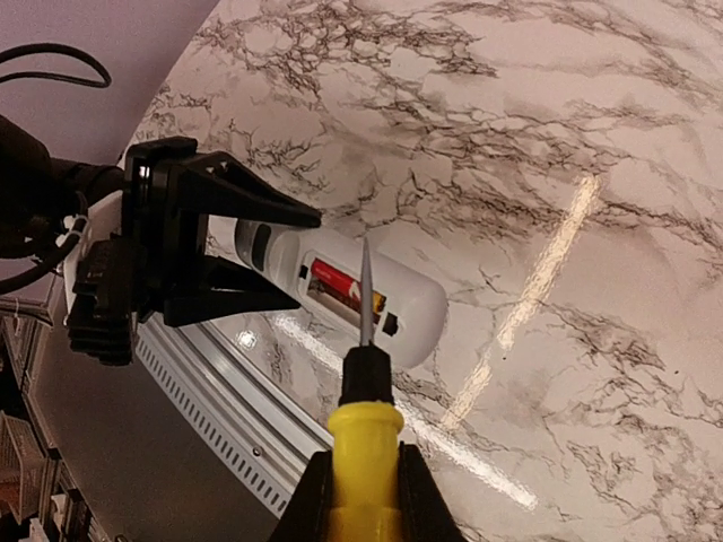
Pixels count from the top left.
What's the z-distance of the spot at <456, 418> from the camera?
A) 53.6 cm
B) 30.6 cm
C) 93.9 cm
B
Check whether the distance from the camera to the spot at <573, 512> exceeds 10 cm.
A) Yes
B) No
A
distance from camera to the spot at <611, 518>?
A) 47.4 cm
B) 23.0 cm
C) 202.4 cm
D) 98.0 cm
B
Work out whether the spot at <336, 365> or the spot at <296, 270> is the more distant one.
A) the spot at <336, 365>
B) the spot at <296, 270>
A
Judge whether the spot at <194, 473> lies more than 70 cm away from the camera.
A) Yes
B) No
B
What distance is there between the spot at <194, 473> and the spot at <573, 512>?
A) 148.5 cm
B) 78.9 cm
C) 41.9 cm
C
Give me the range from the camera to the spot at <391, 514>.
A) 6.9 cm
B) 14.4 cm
A
